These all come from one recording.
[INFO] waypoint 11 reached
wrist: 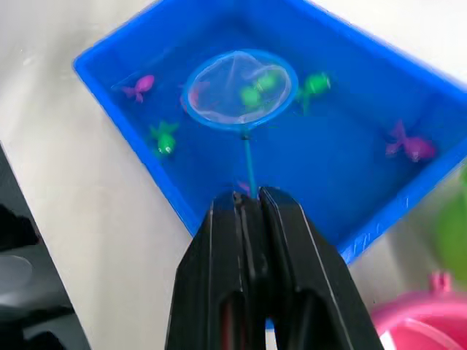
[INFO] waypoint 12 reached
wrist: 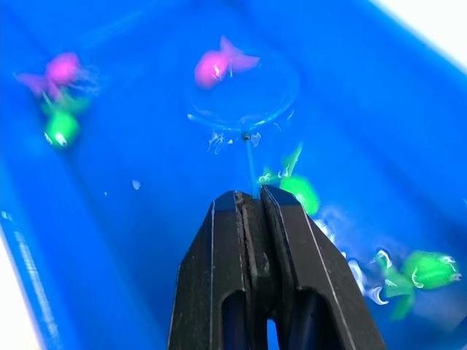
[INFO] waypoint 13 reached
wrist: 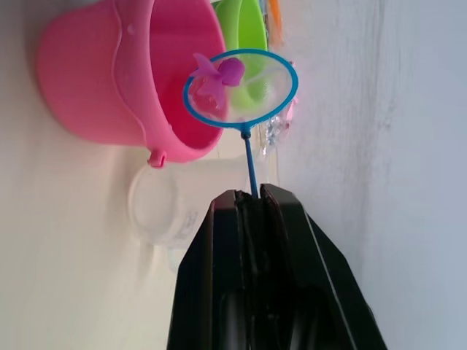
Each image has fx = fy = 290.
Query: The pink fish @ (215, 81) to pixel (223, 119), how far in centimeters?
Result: 2.5
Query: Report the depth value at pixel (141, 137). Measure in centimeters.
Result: 16.5
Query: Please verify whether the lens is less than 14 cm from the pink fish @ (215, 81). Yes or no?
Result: No.
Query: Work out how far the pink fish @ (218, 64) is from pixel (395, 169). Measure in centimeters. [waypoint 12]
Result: 12.7
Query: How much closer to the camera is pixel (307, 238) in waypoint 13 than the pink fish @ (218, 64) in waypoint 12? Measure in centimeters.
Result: 12.9
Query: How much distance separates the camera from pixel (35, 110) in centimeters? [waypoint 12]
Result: 18.1
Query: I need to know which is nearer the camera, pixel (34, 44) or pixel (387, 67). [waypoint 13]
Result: pixel (34, 44)
